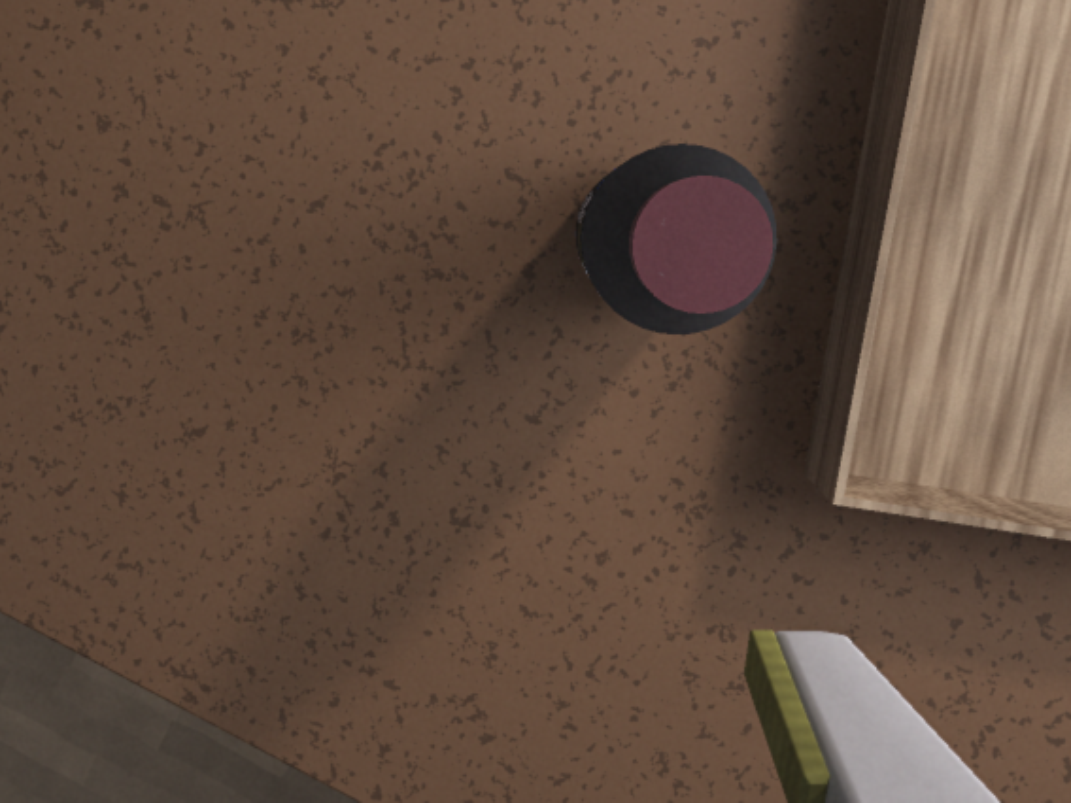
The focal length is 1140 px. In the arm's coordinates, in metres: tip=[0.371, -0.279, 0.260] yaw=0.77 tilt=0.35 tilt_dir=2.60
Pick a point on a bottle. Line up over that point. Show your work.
Bottle: pixel (677, 239)
Going straight down, the gripper lands at: (481, 317)
Error right in the image ≈ 0.053 m
Error up in the image ≈ 0.031 m
Image right, in the arm's axes = (cos(yaw), sin(yaw)) = (cos(0.77), sin(0.77)) = (0.718, 0.696)
Image up, in the arm's axes = (-sin(yaw), cos(yaw)) = (-0.696, 0.718)
Move = error right × image right + error up × image up = 0.053 × (0.718, 0.696) + 0.031 × (-0.696, 0.718) = (0.016, 0.059) m
Goal = tip + move = (0.371, -0.279) + (0.016, 0.059) = (0.387, -0.220) m
Length of the move = √(0.016² + 0.059²) = 0.061 m
Already lined up (within 0.02 m)? 0.061 ≥ 0.02, so no
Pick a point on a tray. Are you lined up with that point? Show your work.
Tray: pixel (1037, 229)
Going straight down, the gripper lands at: (481, 317)
Error right in the image ≈ 0.188 m
Error up in the image ≈ 0.031 m
Image right, in the arm's axes = (cos(yaw), sin(yaw)) = (cos(0.77), sin(0.77)) = (0.718, 0.696)
Image up, in the arm's axes = (-sin(yaw), cos(yaw)) = (-0.696, 0.718)
Move = error right × image right + error up × image up = 0.188 × (0.718, 0.696) + 0.031 × (-0.696, 0.718) = (0.113, 0.153) m
Goal = tip + move = (0.371, -0.279) + (0.113, 0.153) = (0.484, -0.126) m
Length of the move = √(0.113² + 0.153²) = 0.190 m
Lined up (within 0.02 m)? 0.190 ≥ 0.02, so no
